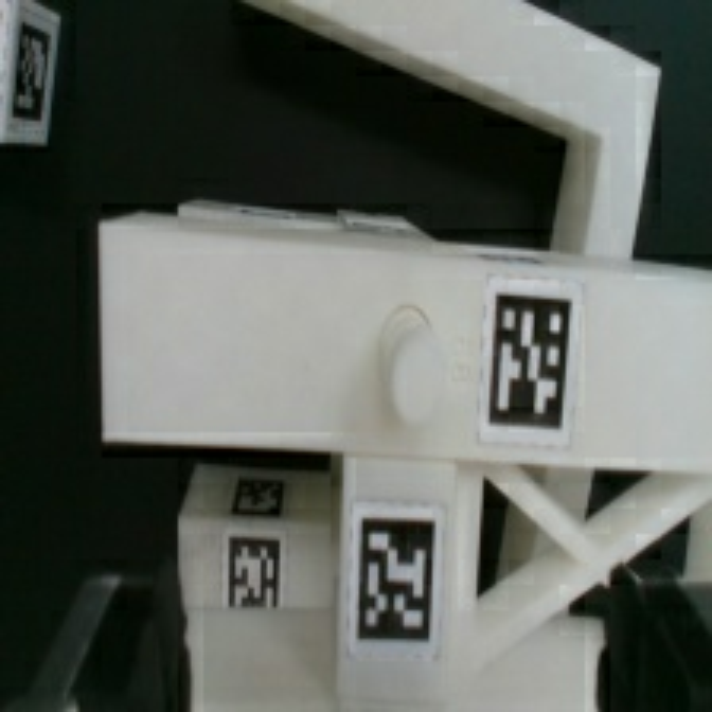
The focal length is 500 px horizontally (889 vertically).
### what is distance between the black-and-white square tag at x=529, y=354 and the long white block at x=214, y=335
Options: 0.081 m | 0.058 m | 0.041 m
0.081 m

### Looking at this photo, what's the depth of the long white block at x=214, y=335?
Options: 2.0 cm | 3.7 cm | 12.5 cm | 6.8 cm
12.5 cm

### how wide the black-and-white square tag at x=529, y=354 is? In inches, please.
1.0 in

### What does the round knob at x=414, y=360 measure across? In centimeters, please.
1.4 cm

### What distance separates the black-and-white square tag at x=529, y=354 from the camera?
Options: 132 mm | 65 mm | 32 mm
132 mm

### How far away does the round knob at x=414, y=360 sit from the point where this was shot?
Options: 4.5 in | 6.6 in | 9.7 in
4.5 in

